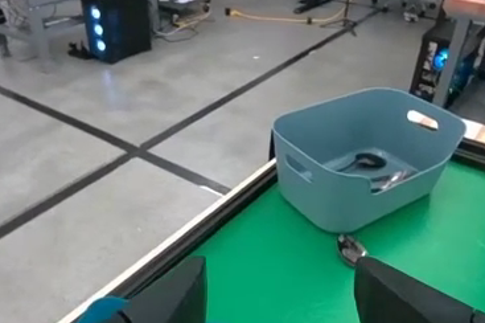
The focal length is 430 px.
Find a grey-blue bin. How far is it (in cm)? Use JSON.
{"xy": [357, 123], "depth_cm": 74.0}
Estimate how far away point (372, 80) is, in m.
3.01
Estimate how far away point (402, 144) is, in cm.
74.2
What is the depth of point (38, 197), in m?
1.98
